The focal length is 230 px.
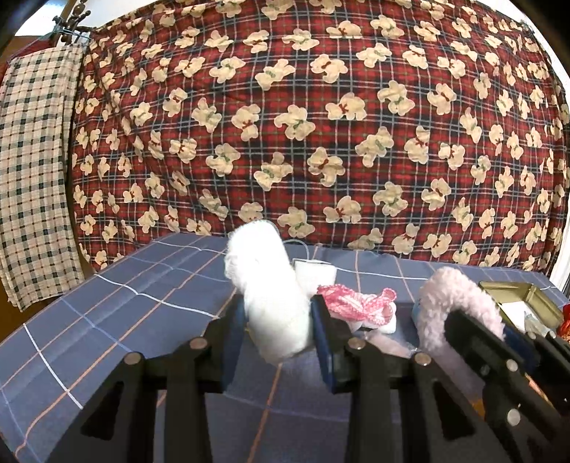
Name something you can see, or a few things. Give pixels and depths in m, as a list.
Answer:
- white roll (269, 287): 0.110 m

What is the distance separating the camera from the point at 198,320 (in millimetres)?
237

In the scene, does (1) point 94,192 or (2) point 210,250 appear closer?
(2) point 210,250

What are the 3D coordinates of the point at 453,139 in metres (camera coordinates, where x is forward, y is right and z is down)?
(0.343, 0.354, -0.198)

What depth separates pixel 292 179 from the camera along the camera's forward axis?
0.432 meters

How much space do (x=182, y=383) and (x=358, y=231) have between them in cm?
44.0

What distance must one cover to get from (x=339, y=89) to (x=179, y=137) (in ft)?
1.156

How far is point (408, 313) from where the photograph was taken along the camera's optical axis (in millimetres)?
266

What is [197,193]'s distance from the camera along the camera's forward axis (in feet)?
1.596

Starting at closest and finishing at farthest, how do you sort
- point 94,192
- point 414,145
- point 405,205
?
point 414,145 → point 405,205 → point 94,192

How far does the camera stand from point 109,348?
16.4 centimetres

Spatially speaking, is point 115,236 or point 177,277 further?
point 115,236

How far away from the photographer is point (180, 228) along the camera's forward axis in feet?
1.813

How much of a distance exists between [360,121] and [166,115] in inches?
16.71

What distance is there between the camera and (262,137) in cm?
40.6

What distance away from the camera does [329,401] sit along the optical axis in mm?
148

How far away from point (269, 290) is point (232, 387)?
122mm

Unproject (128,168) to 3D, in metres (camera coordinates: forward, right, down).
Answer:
(0.529, -0.460, -0.193)
